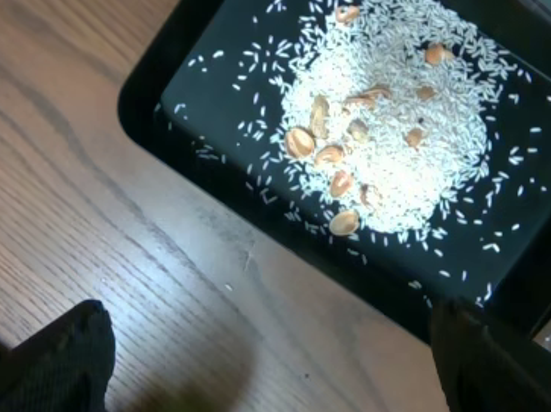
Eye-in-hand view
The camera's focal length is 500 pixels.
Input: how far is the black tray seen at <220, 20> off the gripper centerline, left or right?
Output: Left: 2.9 cm.
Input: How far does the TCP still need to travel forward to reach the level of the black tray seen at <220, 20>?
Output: 25.2 cm.
